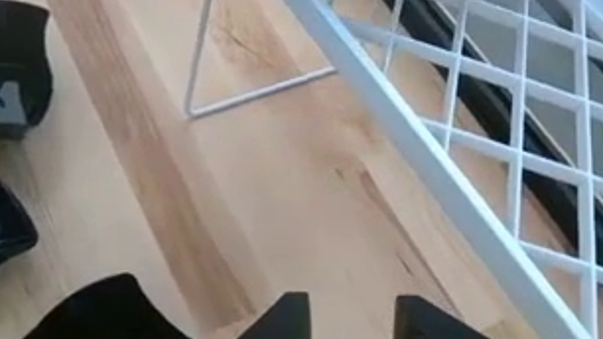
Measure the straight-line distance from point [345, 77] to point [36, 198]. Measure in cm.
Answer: 18.4 cm
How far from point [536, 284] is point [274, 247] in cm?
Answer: 18.1 cm
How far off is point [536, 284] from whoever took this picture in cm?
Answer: 16.9 cm
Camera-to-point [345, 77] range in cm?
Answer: 21.7 cm
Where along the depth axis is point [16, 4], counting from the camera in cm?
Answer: 34.1 cm
